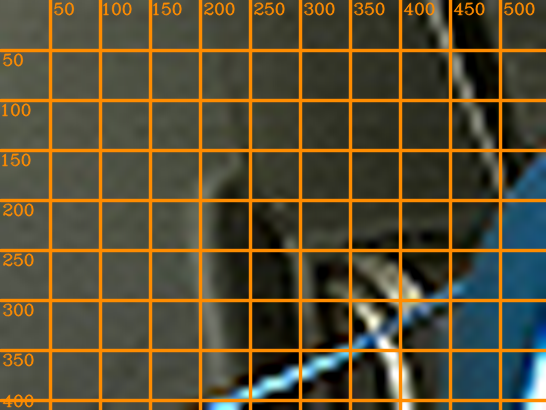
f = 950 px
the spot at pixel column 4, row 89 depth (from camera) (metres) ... 0.469
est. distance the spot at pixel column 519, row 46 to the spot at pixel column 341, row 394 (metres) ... 0.289
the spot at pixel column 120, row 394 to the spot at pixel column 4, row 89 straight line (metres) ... 0.157
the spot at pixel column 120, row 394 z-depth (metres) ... 0.452
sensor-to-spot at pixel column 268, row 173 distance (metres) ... 0.543
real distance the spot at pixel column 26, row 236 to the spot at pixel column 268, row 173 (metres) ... 0.147
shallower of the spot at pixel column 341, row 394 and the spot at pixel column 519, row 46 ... spot at pixel column 341, row 394
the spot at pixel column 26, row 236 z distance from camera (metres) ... 0.456
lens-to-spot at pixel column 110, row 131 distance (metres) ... 0.482
